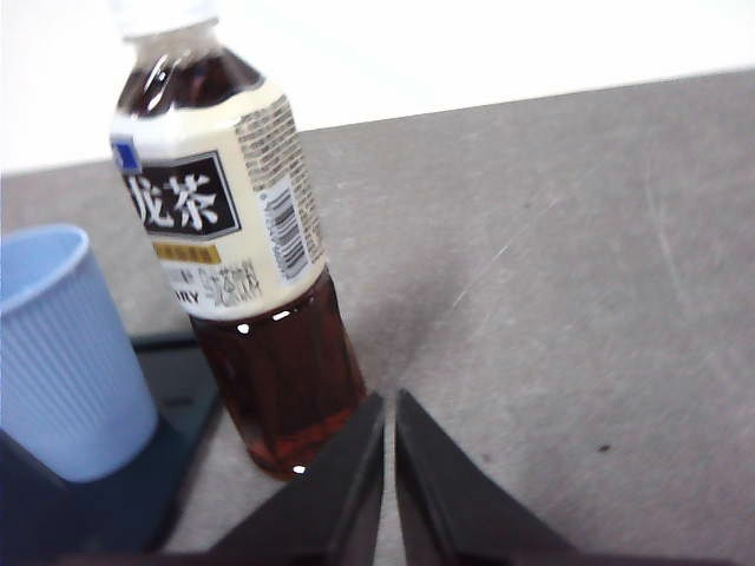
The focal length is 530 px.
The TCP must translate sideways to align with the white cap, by 77 mm left.
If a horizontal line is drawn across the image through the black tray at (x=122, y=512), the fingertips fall above it.
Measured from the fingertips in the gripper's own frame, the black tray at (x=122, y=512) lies 124 mm left, 118 mm down and 89 mm forward.
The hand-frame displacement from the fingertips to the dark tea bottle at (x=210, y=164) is 57 mm left, 45 mm up and 69 mm forward.
